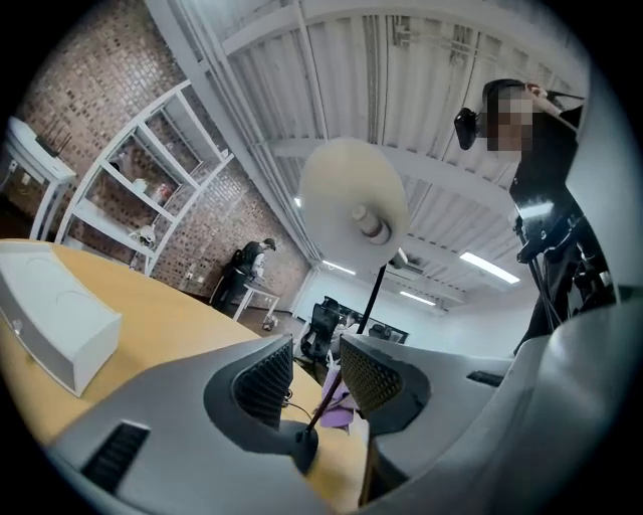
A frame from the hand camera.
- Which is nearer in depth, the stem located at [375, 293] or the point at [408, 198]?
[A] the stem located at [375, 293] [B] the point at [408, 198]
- [A] the stem located at [375, 293]
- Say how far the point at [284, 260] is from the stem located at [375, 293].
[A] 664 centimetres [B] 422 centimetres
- [B] 422 centimetres
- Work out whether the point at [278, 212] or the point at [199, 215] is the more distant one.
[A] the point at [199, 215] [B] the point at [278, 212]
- [B] the point at [278, 212]
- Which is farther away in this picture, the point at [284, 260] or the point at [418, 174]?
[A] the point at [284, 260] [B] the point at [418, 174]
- [A] the point at [284, 260]
